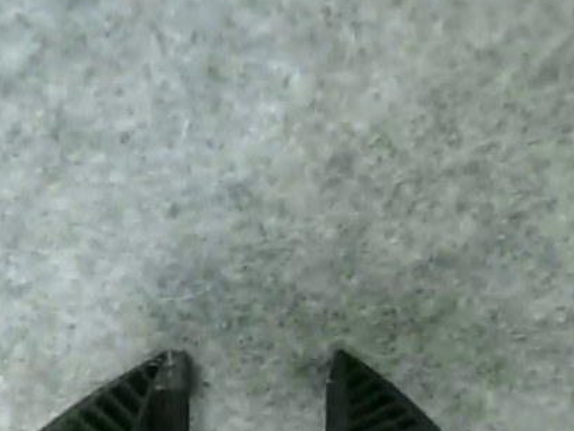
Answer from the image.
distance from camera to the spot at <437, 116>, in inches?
Maybe 4.4 inches.
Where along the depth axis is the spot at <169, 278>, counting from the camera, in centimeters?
Approximately 11.1 centimeters.
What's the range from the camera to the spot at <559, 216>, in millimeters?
It's about 119 millimeters away.
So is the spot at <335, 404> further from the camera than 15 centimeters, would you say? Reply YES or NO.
NO
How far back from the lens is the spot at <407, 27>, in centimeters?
I'd say 10.6 centimeters.
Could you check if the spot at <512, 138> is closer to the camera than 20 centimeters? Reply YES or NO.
YES
